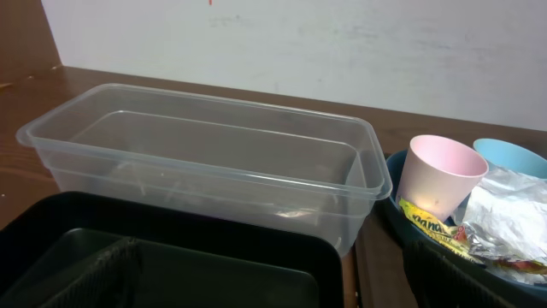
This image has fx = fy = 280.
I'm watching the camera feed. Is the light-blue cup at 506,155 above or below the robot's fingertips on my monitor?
Above.
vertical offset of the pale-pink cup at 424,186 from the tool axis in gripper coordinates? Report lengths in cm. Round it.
Down 8 cm.
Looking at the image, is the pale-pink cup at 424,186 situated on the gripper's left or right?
Right.
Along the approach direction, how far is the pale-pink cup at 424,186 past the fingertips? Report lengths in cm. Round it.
Approximately 16 cm.
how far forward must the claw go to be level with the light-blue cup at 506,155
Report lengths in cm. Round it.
Approximately 21 cm.
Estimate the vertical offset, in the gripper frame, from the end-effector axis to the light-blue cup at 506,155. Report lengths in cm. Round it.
Down 7 cm.
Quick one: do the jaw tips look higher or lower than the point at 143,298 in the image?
Higher.
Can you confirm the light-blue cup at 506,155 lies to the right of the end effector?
Yes.
